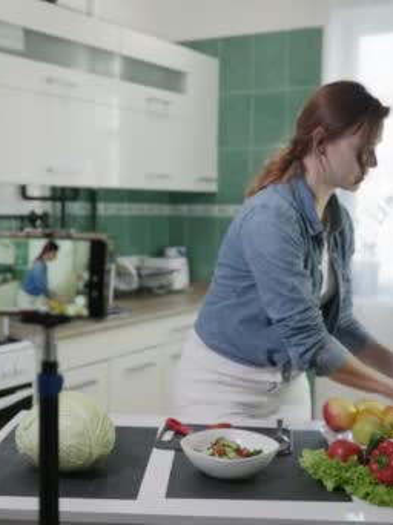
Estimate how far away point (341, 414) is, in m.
1.575
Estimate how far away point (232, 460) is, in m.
1.345
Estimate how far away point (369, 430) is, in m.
1.487
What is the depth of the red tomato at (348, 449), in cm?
136.0
